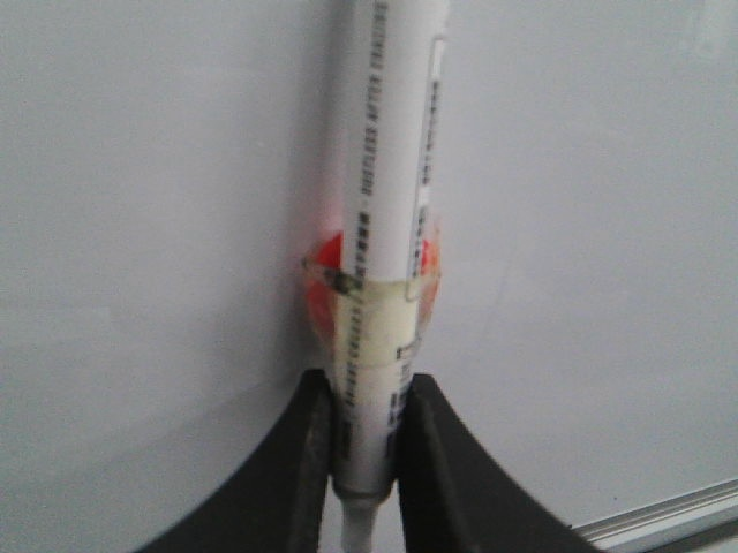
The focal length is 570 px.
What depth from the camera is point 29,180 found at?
0.341ft

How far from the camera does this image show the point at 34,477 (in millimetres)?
127

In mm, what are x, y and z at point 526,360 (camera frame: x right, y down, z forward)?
(46, 31, 166)

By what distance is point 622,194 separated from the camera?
0.154 meters

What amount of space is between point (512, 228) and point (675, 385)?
0.098 m

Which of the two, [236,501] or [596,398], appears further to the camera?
[596,398]

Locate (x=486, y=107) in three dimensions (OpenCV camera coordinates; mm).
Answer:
(26, -33, 130)

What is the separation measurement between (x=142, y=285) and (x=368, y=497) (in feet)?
0.206

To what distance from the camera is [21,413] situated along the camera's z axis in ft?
0.395

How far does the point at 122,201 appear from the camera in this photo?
111mm

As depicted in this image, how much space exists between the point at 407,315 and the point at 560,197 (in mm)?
60

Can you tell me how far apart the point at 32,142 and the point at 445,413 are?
86 mm

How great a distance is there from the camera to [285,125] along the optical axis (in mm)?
116

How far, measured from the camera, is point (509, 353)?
0.532 ft

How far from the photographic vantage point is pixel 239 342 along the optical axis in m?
0.131

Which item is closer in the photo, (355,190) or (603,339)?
(355,190)

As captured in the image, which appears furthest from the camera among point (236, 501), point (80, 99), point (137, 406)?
point (137, 406)

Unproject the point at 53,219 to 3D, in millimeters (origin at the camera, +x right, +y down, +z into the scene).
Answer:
(-59, -6, 108)

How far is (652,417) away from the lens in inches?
7.78

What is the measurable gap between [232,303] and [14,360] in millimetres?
44

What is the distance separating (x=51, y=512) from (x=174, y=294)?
61mm

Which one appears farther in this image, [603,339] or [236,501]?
[603,339]

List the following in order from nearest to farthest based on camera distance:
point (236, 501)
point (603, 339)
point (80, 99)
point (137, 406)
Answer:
point (236, 501) → point (80, 99) → point (137, 406) → point (603, 339)
